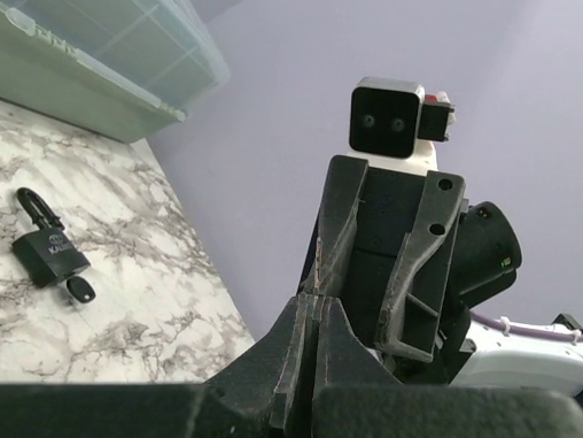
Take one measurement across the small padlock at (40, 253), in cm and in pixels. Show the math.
Real span ≈ 4.5 cm
Edge pixels: (23, 266), (66, 237)
Span in the image = √((66 − 23)² + (266 − 237)²) = 52 px
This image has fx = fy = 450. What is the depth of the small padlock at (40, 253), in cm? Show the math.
Depth = focal length × real span / span in the image = 450 × 4.5 / 52 = 38.9 cm
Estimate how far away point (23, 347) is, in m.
0.355
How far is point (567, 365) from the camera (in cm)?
42.9
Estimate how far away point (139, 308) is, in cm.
53.5
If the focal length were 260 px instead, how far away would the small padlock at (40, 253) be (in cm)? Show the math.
Depth = focal length × real span / span in the image = 260 × 4.5 / 52 = 22.5 cm
